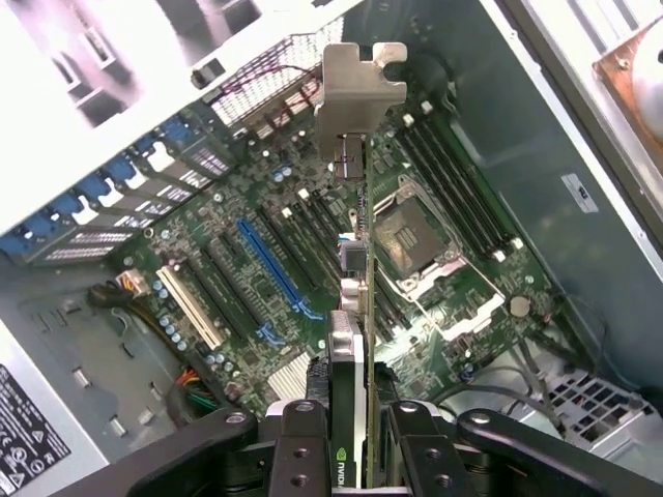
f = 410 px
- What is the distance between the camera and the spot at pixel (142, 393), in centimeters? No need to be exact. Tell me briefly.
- The spot at pixel (142, 393) sits about 30 cm away.
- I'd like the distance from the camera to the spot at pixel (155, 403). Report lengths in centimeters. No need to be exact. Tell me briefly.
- The depth is 31 cm.
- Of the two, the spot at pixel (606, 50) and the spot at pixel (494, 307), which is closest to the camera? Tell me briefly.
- It's the spot at pixel (494, 307).
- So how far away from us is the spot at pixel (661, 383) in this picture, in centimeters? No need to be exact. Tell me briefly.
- 32 cm from the camera.
